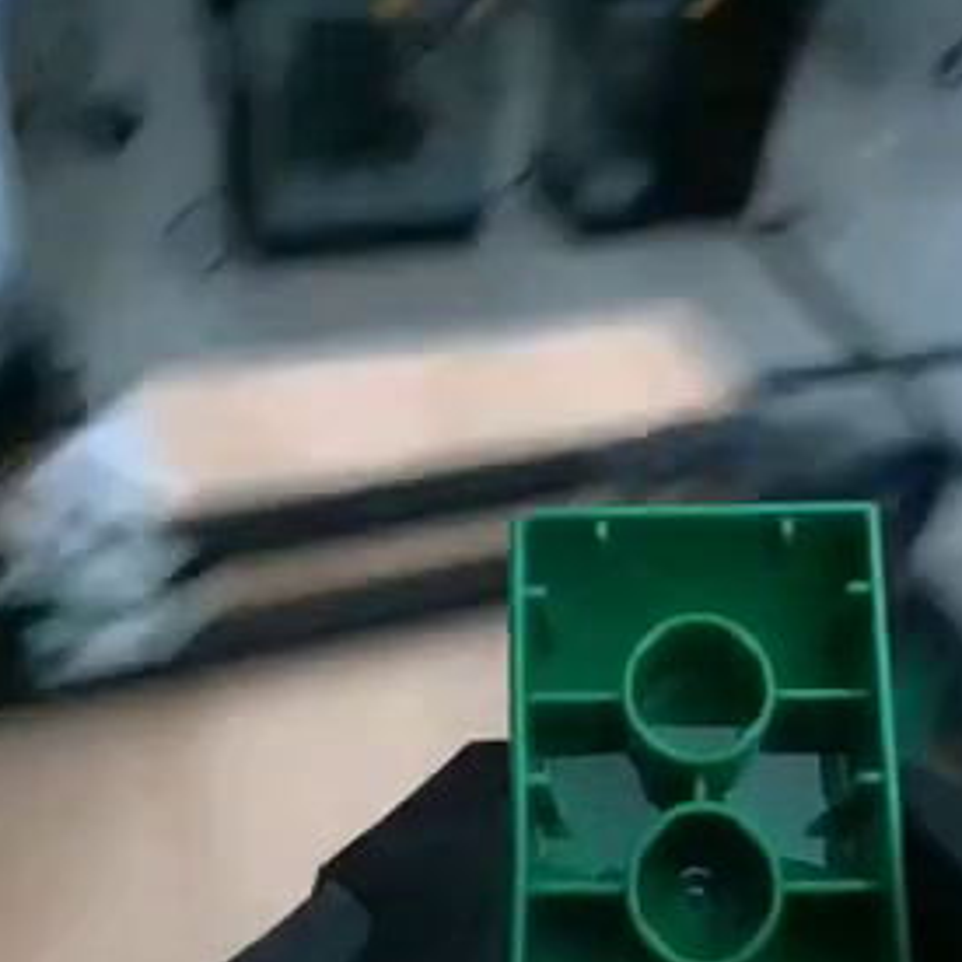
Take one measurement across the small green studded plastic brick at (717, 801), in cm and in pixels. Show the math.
True size ≈ 3.1 cm
Edge pixels: (515, 801), (897, 801)
Apparent size = 897 - 515 = 382 px
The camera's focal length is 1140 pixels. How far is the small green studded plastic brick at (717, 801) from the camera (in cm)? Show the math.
Depth = focal length × true size / apparent size = 1140 × 3.1 / 382 = 9.3 cm
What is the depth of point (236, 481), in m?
0.485
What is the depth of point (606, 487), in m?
0.494
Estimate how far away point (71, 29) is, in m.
2.299
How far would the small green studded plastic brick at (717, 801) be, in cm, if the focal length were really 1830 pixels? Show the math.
Depth = focal length × true size / apparent size = 1830 × 3.1 / 382 = 14.9 cm
